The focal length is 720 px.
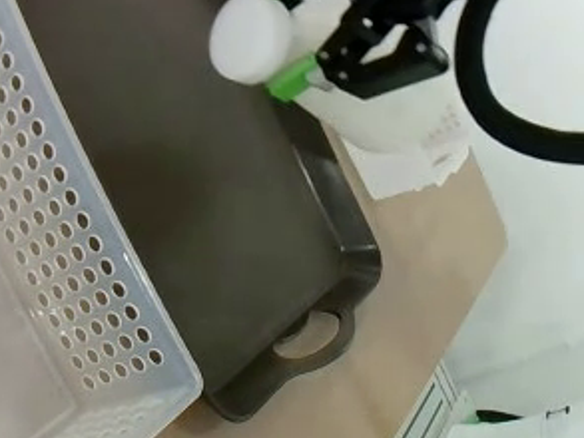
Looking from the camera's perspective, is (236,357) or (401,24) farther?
(236,357)

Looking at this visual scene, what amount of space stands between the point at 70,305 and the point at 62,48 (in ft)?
0.59

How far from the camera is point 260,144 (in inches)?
22.88

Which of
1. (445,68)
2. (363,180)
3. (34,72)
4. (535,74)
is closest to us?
(34,72)

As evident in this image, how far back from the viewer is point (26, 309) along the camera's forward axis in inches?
13.64

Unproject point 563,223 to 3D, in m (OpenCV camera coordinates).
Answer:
(0.686, 0.004, 1.747)

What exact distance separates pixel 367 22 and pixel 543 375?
1743mm

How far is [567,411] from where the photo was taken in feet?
3.08

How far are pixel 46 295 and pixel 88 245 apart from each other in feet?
0.14

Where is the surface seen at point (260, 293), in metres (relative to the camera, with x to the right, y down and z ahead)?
(-0.023, 0.052, 0.509)

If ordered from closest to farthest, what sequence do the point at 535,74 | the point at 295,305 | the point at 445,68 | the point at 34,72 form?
the point at 34,72 < the point at 445,68 < the point at 295,305 < the point at 535,74

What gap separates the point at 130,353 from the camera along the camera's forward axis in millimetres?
329

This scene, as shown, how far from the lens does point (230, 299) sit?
481mm

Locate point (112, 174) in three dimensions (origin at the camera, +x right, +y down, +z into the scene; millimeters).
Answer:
(-110, -29, 433)

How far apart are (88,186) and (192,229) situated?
166 mm

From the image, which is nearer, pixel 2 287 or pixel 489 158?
pixel 2 287

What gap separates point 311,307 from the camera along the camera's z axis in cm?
55.7

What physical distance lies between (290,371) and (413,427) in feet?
1.75

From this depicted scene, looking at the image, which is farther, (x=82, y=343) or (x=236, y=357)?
(x=236, y=357)

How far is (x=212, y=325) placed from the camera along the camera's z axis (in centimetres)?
45.6

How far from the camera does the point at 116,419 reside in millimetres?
324

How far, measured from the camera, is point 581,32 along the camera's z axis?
148.0cm

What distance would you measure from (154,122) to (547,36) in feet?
4.19
